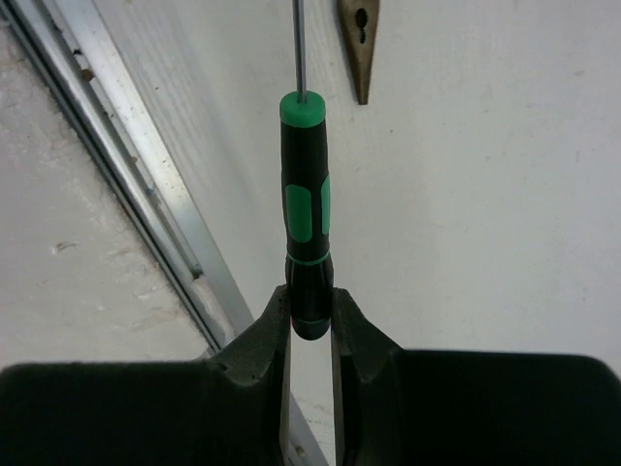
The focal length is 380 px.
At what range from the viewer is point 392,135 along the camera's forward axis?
0.793 ft

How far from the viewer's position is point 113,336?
0.264 metres

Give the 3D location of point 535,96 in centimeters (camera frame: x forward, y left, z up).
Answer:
(25.0, -14.6, 9.2)

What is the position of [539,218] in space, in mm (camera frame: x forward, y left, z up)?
(306, -181, 14)

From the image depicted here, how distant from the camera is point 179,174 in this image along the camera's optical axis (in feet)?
0.742

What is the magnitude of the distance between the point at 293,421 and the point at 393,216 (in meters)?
0.230

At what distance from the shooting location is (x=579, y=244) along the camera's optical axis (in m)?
0.331

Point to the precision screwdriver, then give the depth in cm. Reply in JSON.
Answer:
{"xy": [306, 210], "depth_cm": 10.2}

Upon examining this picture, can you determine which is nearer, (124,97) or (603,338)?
(124,97)

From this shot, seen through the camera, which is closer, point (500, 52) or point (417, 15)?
point (417, 15)

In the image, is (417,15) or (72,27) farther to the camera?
(417,15)

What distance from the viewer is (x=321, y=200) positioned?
3.99 inches

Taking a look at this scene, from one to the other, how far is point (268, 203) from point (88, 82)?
11.6 centimetres

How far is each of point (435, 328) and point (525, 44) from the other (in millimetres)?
232

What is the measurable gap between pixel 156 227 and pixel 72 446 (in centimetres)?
22.7

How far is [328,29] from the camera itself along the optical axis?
20.3 centimetres

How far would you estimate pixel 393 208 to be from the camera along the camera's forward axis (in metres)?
0.270

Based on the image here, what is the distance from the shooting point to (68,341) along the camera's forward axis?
0.258 metres
